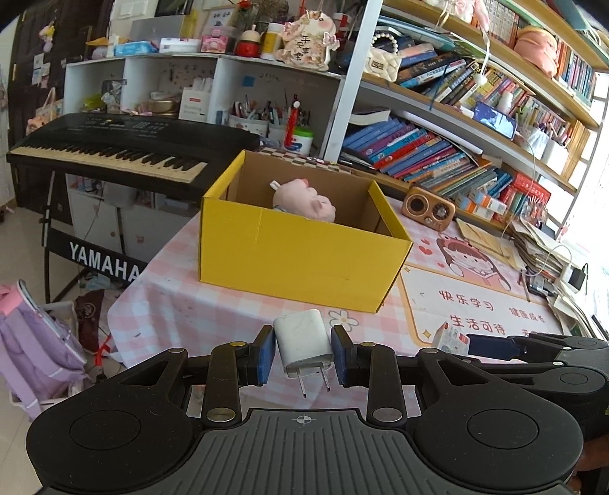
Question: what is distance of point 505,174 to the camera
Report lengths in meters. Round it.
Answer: 0.81 m

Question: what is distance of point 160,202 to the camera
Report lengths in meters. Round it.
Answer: 1.00 m

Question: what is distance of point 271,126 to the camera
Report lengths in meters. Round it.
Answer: 0.90 m

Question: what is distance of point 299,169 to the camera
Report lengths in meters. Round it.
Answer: 0.47 m

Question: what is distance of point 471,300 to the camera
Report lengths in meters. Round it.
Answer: 0.47 m

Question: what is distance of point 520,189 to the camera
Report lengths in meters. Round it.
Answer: 0.81 m

